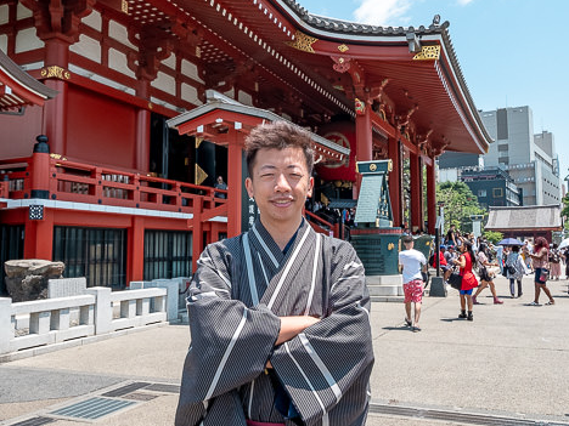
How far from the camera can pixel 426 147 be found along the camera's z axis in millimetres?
22300

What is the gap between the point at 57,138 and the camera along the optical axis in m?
9.86

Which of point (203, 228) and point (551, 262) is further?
point (551, 262)

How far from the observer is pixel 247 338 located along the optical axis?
1.52 metres

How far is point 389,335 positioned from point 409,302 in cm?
84

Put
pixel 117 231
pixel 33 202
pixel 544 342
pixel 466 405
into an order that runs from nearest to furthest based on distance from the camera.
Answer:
pixel 466 405 < pixel 544 342 < pixel 33 202 < pixel 117 231

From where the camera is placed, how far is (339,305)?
167 centimetres

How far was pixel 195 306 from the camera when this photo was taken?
1.61 meters

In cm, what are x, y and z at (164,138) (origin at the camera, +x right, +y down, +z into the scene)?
(-281, -177, 1258)

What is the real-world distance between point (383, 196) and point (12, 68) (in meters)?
8.10

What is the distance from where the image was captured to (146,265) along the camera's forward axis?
36.1ft

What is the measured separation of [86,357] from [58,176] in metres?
3.71

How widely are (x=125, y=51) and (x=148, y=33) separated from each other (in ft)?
2.13

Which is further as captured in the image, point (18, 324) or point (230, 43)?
point (230, 43)

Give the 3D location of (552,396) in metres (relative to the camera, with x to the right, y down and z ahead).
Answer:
(2.29, 1.57, 4.26)

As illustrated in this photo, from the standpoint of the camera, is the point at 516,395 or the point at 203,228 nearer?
the point at 516,395

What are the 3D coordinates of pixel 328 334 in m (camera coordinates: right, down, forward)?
(0.14, 0.37, 1.57)

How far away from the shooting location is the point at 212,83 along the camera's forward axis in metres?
14.1

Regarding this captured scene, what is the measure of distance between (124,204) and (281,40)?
5628 millimetres

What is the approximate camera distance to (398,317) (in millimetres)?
9171

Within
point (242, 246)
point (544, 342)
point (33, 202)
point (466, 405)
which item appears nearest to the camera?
point (242, 246)

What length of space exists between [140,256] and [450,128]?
48.0ft

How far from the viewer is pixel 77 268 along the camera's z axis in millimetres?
9579
